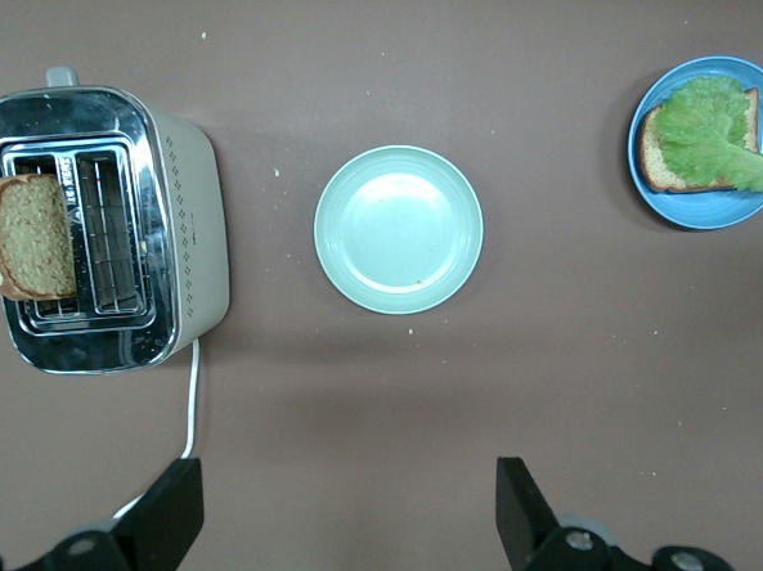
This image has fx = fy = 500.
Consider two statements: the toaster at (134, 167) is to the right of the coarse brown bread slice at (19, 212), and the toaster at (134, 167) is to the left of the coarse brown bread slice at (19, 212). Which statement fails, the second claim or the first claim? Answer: the second claim
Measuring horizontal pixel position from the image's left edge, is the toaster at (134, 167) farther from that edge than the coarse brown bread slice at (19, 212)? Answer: yes
